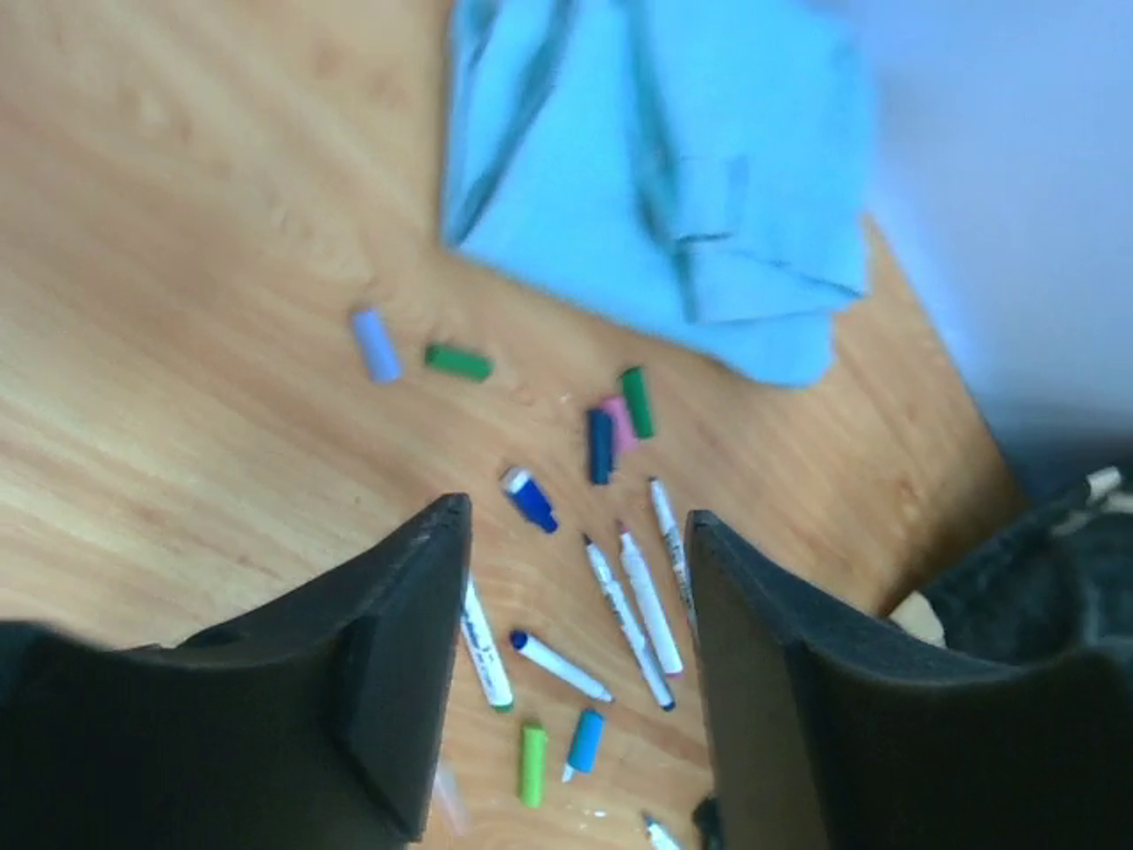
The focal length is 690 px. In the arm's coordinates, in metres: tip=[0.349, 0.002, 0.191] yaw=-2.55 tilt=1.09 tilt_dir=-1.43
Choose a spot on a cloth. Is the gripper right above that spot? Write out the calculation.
Cloth: pixel (659, 158)
Going straight down, the gripper lands at: (302, 486)
Gap right in the picture ≈ 0.163 m
Gap up in the picture ≈ 0.175 m
Picture right, in the arm's axes = (cos(yaw), sin(yaw)) = (cos(-2.55), sin(-2.55)) = (-0.830, -0.558)
Picture up, in the arm's axes = (-sin(yaw), cos(yaw)) = (0.558, -0.830)
Move = gap right × picture right + gap up × picture up = 0.163 × (-0.830, -0.558) + 0.175 × (0.558, -0.830) = (-0.038, -0.236) m
Goal = tip + move = (0.349, 0.002) + (-0.038, -0.236) = (0.311, -0.234) m
Length of the move = √((-0.038)² + (-0.236)²) = 0.239 m
Lined up (within 0.02 m)? 0.239 ≥ 0.02, so no
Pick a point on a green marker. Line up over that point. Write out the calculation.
Green marker: pixel (533, 769)
Going straight down, the gripper lands at: (302, 486)
Gap right in the picture ≈ 0.124 m
Gap up in the picture ≈ -0.146 m
Picture right, in the arm's axes = (cos(yaw), sin(yaw)) = (cos(-2.55), sin(-2.55)) = (-0.830, -0.558)
Picture up, in the arm's axes = (-sin(yaw), cos(yaw)) = (0.558, -0.830)
Move = gap right × picture right + gap up × picture up = 0.124 × (-0.830, -0.558) + (-0.146) × (0.558, -0.830) = (-0.184, 0.052) m
Goal = tip + move = (0.349, 0.002) + (-0.184, 0.052) = (0.165, 0.054) m
Length of the move = √((-0.184)² + 0.052²) = 0.191 m
Lined up to begin with (within 0.02 m)? 0.191 ≥ 0.02, so no
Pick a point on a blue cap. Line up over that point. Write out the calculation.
Blue cap: pixel (592, 725)
Going straight down, the gripper lands at: (302, 486)
Gap right in the picture ≈ 0.164 m
Gap up in the picture ≈ -0.132 m
Picture right, in the arm's axes = (cos(yaw), sin(yaw)) = (cos(-2.55), sin(-2.55)) = (-0.830, -0.558)
Picture up, in the arm's axes = (-sin(yaw), cos(yaw)) = (0.558, -0.830)
Move = gap right × picture right + gap up × picture up = 0.164 × (-0.830, -0.558) + (-0.132) × (0.558, -0.830) = (-0.210, 0.018) m
Goal = tip + move = (0.349, 0.002) + (-0.210, 0.018) = (0.139, 0.020) m
Length of the move = √((-0.210)² + 0.018²) = 0.211 m
Lined up to begin with (within 0.02 m)? 0.211 ≥ 0.02, so no
